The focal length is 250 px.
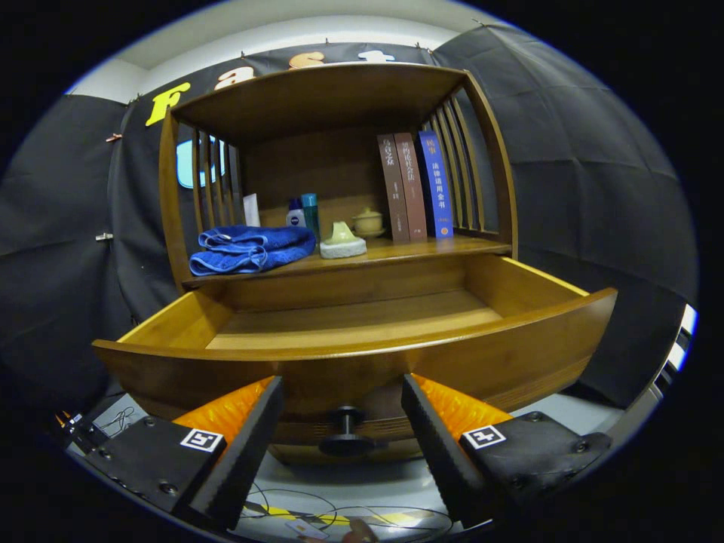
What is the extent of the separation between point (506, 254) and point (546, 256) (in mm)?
610

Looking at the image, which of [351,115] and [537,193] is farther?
[537,193]

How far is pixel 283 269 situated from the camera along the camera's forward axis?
0.336 meters

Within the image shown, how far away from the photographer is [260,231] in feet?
1.413

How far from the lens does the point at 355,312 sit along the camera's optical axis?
43.5cm

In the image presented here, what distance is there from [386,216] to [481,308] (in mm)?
333

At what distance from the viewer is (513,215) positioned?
0.323m

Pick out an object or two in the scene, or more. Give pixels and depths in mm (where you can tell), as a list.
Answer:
- drawer (345,354): 133 mm
- countertop (436,246)
- folded blue towel (252,249): 347 mm
- pale soap dish (342,241): 379 mm
- dark round knob (346,430)
- lidded cup (369,222): 561 mm

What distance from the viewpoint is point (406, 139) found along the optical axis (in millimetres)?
459

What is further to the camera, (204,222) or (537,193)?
(537,193)

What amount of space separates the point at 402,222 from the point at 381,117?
353 mm

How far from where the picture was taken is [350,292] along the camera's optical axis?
46.7cm

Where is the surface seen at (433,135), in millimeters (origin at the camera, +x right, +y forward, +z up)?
(159, 442, 338)

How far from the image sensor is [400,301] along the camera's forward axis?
46.2 centimetres

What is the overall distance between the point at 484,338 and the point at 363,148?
651 millimetres

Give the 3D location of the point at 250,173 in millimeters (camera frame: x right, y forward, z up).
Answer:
(-314, 610, 329)

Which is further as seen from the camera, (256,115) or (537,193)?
(537,193)

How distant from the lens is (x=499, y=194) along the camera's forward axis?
337 mm
